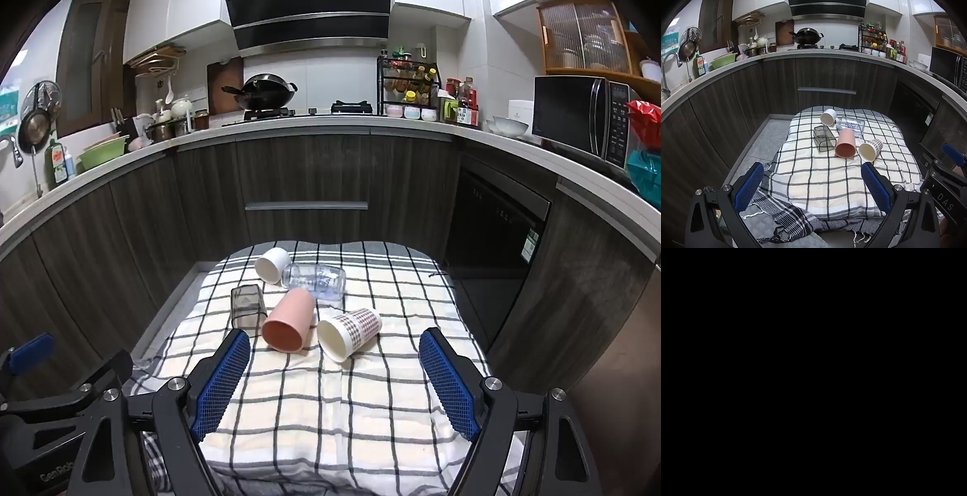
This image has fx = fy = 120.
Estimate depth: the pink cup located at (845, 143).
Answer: ~15.8 in
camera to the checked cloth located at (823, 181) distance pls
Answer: ~13.3 in
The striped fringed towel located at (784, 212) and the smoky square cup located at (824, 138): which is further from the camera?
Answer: the smoky square cup
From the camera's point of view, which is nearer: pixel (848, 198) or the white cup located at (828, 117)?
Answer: pixel (848, 198)
